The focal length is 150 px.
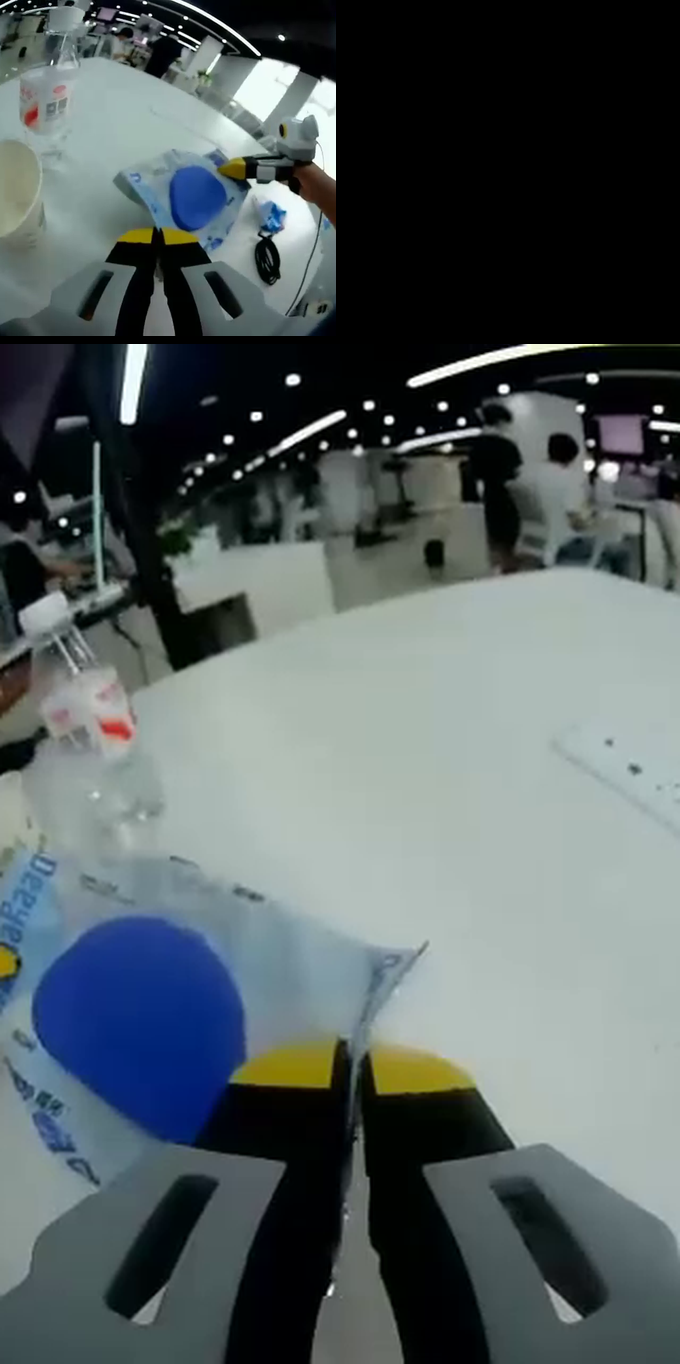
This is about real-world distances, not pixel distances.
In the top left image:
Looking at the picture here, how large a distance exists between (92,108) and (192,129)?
301 millimetres

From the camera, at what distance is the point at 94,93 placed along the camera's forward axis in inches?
12.67

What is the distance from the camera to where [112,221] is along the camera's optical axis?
14.8cm

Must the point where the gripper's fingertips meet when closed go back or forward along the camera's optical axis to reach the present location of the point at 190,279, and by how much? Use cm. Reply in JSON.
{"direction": "back", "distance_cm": 7.2}

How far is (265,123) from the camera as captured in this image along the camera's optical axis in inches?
101.57

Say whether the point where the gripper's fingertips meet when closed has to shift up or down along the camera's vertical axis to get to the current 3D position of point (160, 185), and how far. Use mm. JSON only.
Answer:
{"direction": "up", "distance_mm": 29}

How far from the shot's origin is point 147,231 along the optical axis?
10.2 cm

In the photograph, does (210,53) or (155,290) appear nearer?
(155,290)

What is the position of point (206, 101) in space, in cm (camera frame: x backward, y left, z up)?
(-219.5, -63.9, 108.0)

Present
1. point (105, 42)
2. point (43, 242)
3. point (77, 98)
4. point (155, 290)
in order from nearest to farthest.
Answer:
point (43, 242) < point (155, 290) < point (77, 98) < point (105, 42)

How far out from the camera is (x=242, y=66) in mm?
3667

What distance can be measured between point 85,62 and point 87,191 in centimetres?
73.8

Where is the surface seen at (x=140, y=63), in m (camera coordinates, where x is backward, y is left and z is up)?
(-2.442, 0.508, 2.112)

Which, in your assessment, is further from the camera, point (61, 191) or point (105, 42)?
point (105, 42)

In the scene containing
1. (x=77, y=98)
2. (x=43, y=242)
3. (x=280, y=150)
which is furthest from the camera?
(x=77, y=98)

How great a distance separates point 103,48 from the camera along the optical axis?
2167 millimetres

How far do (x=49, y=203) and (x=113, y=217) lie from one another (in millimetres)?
74

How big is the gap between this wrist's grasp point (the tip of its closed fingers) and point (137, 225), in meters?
0.046

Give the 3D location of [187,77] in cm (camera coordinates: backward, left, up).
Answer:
(-249.7, -42.2, 176.1)

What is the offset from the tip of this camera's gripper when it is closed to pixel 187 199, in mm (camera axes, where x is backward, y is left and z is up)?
(-36, -35, 12)

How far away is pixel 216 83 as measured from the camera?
5.042 meters

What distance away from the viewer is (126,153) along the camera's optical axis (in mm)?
232

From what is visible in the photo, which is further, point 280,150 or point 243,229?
point 243,229

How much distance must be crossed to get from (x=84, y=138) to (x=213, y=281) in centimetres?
24.0

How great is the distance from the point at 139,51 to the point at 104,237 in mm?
3503

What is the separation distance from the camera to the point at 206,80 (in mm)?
2751

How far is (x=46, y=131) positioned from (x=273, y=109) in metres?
3.549
